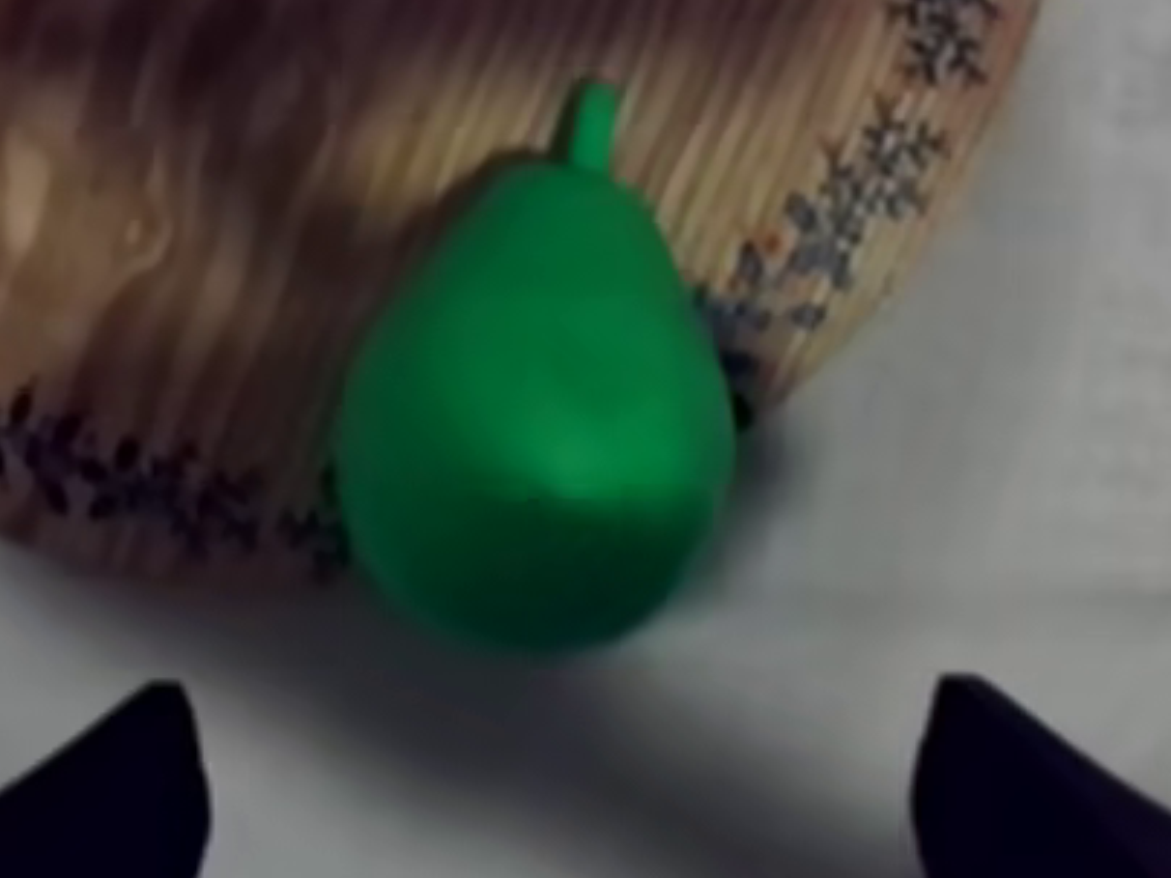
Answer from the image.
Input: The pear: how wide?
Output: 5.9 cm
Input: Given the pear and the wooden board, return the one farther from the camera.
Output: the wooden board
Input: What's the spatial distance between the wooden board at pixel x=36, y=186 and the pear at pixel x=531, y=427?
Output: 11.9 cm
